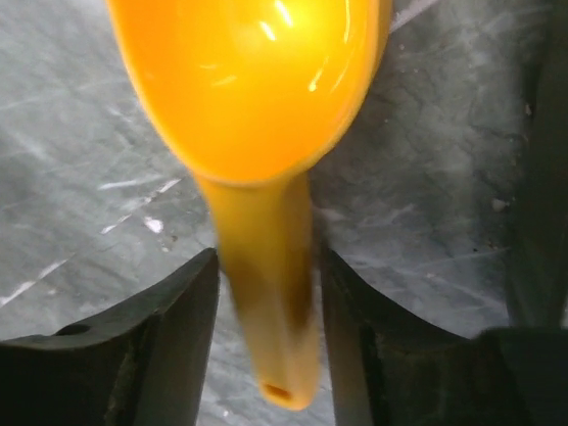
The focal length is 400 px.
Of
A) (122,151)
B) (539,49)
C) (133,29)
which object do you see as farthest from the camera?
(122,151)

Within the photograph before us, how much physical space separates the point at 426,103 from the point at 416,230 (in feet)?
0.15

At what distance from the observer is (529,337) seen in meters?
0.03

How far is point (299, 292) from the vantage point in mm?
131

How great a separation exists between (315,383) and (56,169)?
12.8cm

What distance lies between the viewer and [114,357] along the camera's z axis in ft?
0.20

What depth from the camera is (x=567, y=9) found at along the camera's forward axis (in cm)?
9.3

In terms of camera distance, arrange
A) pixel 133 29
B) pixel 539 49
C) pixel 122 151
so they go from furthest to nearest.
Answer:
pixel 122 151, pixel 539 49, pixel 133 29

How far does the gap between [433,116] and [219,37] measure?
0.07 meters

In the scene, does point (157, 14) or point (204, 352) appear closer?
point (157, 14)

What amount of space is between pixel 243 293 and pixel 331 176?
0.158ft

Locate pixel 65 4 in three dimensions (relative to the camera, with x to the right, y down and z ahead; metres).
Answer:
(-0.063, -0.060, 0.114)

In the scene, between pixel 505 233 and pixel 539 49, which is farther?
pixel 505 233

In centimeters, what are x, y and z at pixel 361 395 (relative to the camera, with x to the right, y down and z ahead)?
(1.4, 3.4, 7.4)

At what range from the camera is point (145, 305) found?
9.1 cm

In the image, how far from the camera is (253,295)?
127 millimetres

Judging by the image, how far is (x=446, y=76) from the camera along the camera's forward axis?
11.7 cm

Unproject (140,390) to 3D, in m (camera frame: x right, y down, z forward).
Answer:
(-0.026, 0.032, 0.072)

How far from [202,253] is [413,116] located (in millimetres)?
82

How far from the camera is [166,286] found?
0.10 metres

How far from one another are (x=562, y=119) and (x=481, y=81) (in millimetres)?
31

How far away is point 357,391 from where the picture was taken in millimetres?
79

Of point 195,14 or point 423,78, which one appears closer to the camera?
point 195,14
